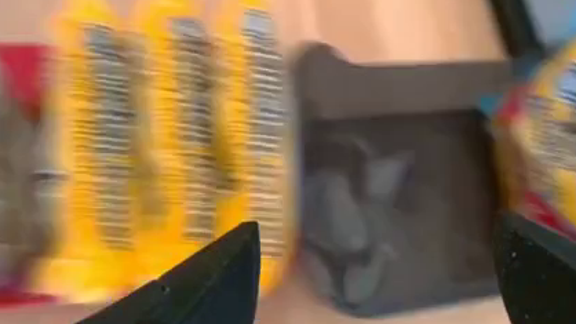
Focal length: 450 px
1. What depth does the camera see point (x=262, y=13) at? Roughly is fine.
Around 19 cm.
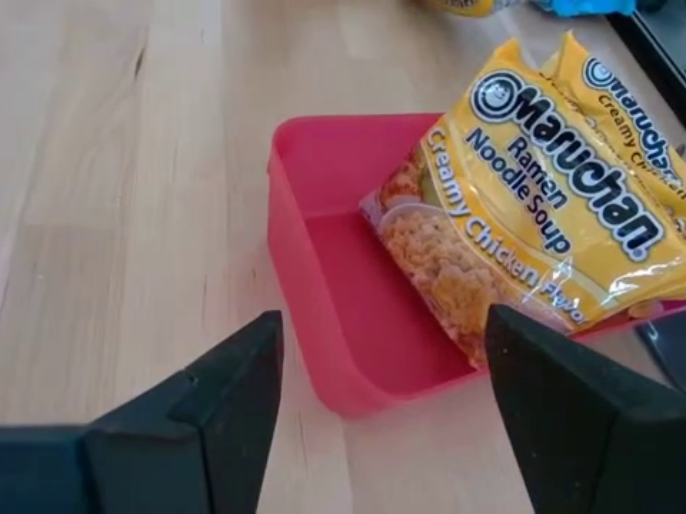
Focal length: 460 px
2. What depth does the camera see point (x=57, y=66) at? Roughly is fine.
Around 26 cm.
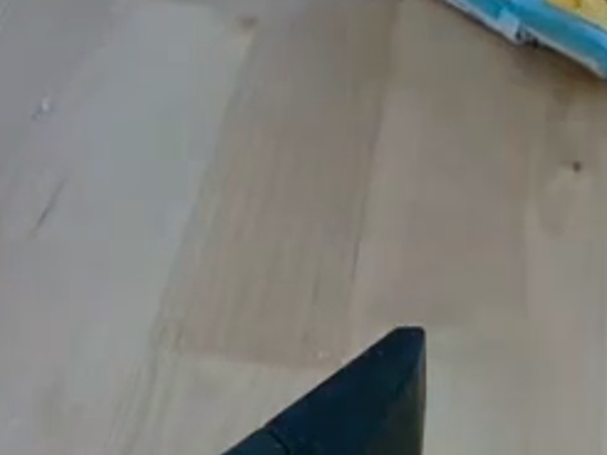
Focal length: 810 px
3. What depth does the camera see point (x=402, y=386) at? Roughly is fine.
Around 9 cm.
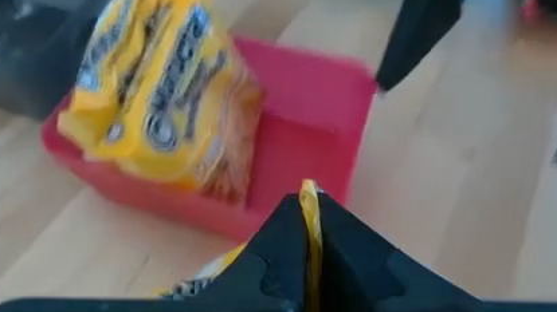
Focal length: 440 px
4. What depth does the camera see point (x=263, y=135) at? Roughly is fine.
Around 34 cm.
